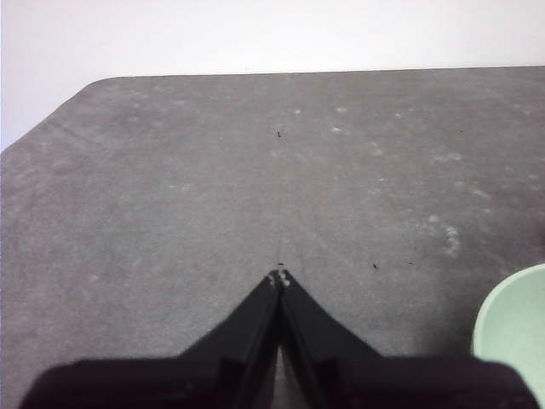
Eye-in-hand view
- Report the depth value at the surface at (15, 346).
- 25cm
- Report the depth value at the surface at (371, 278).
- 29cm
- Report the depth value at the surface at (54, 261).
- 32cm
